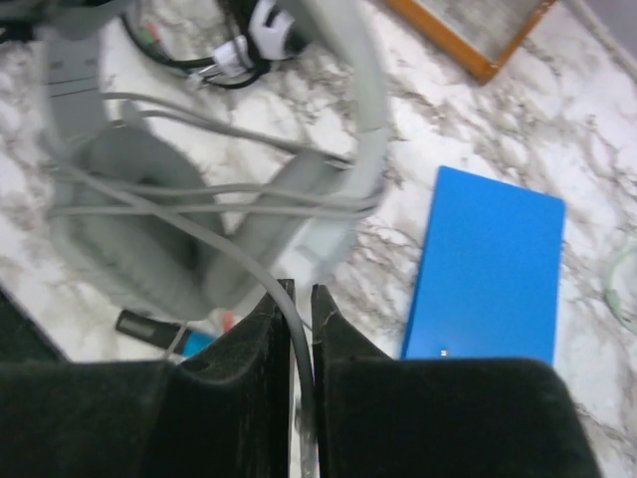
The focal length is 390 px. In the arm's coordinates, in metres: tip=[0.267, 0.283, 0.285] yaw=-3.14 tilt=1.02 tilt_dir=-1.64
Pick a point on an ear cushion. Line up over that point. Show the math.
Ear cushion: at (264, 234)
Spot straight below the gripper: (286, 298)
Offset right in the image ≈ -0.018 m
Offset up in the image ≈ 0.029 m
Image right, in the arm's axes = (cos(yaw), sin(yaw)) = (cos(-3.14), sin(-3.14)) = (-1.000, -0.002)
Image up, in the arm's axes = (-sin(yaw), cos(yaw)) = (0.002, -1.000)
Move = offset right * image right + offset up * image up = -0.018 * (-1.000, -0.002) + 0.029 * (0.002, -1.000) = (0.018, -0.029) m
New position = tip + move = (0.267, 0.283) + (0.018, -0.029) = (0.285, 0.254) m
Length of the move = sqrt(0.018^2 + (-0.029)^2) = 0.034 m
Lined up before the move (within 0.02 m)? 0.034 >= 0.02, so no
